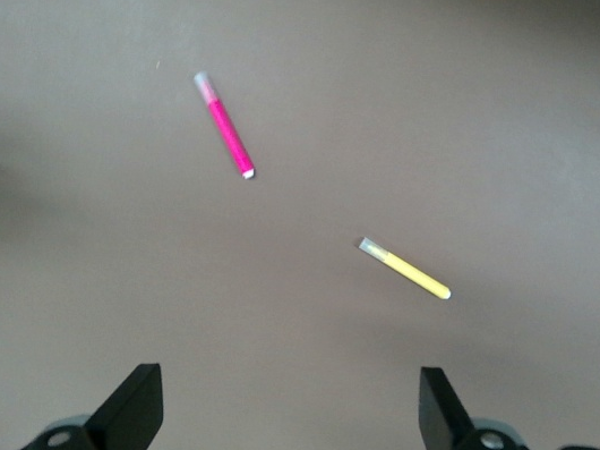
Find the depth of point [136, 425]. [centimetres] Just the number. 13.3
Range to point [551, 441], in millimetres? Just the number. 588
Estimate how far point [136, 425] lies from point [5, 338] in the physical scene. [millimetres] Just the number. 580
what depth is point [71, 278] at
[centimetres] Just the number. 57.7
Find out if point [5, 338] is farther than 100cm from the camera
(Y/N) N
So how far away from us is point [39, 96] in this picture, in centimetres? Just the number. 54.1
